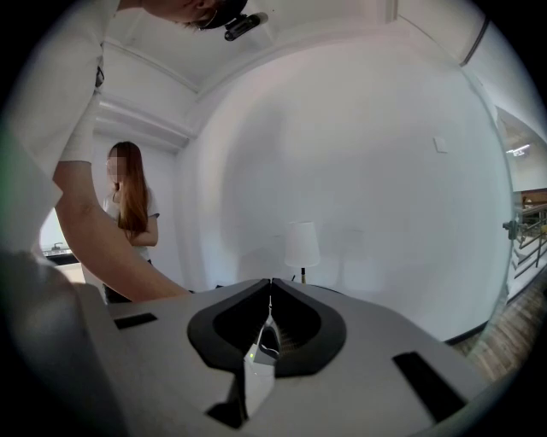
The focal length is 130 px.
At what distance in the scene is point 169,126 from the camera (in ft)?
2.906

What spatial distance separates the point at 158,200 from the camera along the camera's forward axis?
116.2 centimetres

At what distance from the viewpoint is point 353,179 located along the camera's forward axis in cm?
59.1

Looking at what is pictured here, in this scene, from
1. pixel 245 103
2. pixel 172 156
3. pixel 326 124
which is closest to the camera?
pixel 326 124

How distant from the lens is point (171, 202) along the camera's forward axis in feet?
4.263

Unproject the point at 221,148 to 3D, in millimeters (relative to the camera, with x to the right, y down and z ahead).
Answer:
(-430, -555, 953)

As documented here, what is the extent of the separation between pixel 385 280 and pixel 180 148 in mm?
2189

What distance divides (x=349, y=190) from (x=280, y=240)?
1.561 feet

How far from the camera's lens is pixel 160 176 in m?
1.164

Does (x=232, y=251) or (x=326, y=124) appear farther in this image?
(x=232, y=251)

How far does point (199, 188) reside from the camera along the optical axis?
1088 mm

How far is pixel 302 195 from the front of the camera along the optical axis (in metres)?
0.705

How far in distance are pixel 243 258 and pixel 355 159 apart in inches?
37.22

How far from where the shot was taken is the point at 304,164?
0.691m

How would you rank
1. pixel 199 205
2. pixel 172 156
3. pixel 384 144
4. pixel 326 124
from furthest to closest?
pixel 172 156 > pixel 199 205 > pixel 326 124 > pixel 384 144

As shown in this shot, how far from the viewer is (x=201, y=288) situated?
46.21 inches

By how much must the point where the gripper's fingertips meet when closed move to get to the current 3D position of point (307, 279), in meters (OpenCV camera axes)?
(0.202, 0.320, 0.597)

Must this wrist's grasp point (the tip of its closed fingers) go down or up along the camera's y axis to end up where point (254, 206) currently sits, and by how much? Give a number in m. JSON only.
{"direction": "up", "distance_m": 0.119}

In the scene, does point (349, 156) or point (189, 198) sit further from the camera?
point (189, 198)

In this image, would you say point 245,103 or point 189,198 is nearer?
point 245,103

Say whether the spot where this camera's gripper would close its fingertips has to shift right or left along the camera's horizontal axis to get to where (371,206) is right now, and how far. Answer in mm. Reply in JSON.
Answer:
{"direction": "right", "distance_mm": 495}

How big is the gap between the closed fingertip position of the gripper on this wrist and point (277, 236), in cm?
67.7

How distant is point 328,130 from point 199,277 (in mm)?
1668

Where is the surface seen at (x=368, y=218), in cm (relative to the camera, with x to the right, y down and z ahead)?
(47.7, 1.0, 56.7)

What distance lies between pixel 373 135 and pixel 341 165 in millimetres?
260

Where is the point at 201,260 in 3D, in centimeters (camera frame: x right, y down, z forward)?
(-71.3, 43.8, 113.5)

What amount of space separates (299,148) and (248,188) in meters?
0.413
